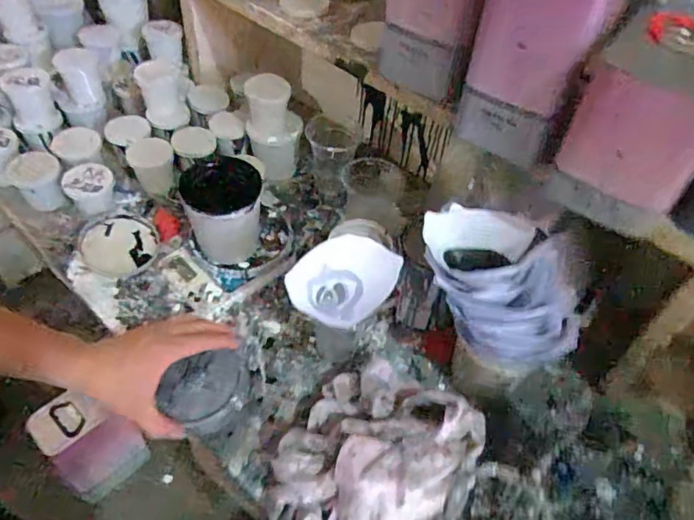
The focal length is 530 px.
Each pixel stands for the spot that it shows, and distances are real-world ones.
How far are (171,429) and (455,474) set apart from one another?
0.283 meters

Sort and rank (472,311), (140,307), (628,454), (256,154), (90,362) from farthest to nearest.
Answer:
(256,154) > (140,307) > (628,454) > (472,311) > (90,362)

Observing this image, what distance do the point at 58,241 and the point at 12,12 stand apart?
15.88 inches

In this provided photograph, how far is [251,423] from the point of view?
2.148 feet

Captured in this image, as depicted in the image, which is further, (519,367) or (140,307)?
(140,307)

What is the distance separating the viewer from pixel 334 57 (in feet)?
2.253

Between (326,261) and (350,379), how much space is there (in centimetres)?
14.6

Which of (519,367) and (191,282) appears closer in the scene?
(519,367)

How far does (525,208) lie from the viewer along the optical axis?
0.587 m

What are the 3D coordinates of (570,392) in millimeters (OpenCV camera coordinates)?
(284, 168, 670)

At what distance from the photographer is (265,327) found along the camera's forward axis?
74.0cm

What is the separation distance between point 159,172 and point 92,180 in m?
0.106

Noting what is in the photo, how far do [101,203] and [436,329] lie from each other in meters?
0.515

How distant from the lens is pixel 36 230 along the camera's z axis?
2.599 ft

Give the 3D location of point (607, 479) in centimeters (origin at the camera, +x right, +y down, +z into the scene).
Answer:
(31.2, 26.3, 63.4)

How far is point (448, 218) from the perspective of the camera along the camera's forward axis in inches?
24.20

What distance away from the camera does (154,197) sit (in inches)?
33.36

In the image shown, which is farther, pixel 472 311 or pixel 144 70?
pixel 144 70

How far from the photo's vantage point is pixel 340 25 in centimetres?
69.2

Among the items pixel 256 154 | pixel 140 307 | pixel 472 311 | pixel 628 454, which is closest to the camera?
pixel 472 311

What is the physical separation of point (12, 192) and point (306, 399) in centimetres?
55.1

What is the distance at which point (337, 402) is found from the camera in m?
0.640

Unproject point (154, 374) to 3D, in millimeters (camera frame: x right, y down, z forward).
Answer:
(-188, 111, 515)
